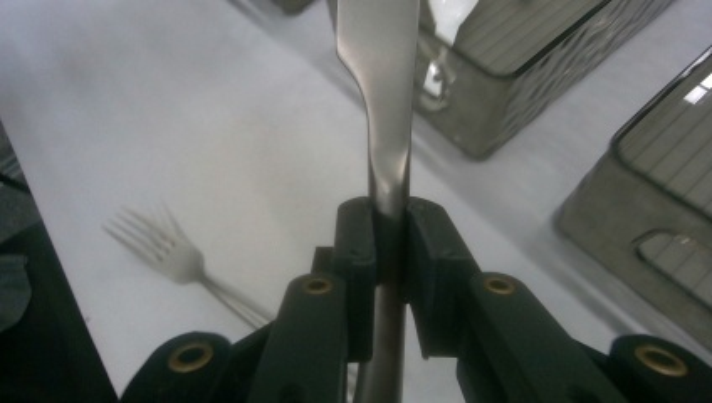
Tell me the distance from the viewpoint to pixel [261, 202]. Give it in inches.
Around 9.5 inches.

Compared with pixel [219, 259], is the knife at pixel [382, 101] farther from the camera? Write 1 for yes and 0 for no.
0

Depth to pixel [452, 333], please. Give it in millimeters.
Around 73 millimeters.

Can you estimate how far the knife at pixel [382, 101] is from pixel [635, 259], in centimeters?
Around 15.8 centimeters.

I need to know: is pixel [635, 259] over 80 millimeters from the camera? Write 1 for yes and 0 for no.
1

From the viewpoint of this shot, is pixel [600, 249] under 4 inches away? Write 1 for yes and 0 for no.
0

